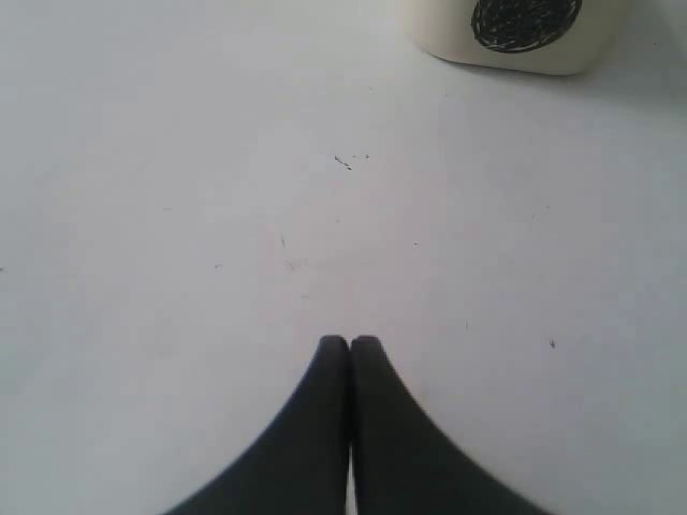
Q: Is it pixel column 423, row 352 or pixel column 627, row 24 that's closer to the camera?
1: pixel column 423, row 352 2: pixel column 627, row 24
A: 1
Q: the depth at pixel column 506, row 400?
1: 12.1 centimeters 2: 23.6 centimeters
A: 2
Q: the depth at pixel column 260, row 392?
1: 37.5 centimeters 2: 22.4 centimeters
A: 2
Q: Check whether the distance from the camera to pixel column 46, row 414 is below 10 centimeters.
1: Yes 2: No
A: 2
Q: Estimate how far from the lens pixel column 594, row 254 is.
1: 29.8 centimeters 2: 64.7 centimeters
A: 1
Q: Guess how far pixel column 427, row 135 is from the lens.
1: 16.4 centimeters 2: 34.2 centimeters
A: 2
